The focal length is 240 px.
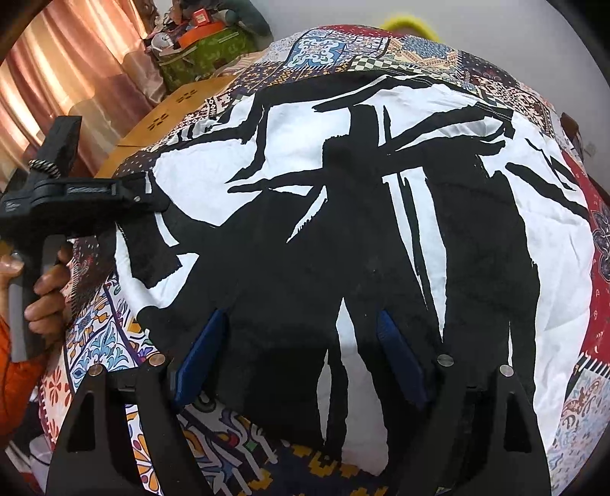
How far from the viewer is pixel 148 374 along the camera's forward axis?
61mm

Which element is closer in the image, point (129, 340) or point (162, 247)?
point (129, 340)

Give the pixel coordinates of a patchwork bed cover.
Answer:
[381,49]

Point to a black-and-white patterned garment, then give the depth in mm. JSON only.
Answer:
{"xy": [343, 213], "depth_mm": 130}

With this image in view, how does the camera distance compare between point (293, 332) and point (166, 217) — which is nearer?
point (293, 332)

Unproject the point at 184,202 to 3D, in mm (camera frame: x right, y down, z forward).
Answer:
(-90, -40, 169)

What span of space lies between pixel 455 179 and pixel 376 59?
1.255 ft

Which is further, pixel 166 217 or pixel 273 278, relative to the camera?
pixel 166 217

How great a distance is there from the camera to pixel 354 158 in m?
0.14

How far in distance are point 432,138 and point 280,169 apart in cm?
10.8

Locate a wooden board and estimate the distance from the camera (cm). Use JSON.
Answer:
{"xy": [164, 119], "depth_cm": 52.9}

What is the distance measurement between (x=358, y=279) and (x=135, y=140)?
757 millimetres

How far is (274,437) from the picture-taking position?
8.0 centimetres

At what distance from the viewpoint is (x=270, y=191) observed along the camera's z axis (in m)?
0.15

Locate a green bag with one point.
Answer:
(206, 49)

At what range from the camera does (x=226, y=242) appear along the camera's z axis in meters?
0.14

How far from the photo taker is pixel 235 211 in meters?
0.15

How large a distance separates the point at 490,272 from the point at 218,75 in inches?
39.11

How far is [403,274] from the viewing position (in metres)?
0.11

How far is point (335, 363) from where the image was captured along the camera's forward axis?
92 mm

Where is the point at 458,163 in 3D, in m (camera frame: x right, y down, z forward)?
(0.100, -0.056, 0.114)
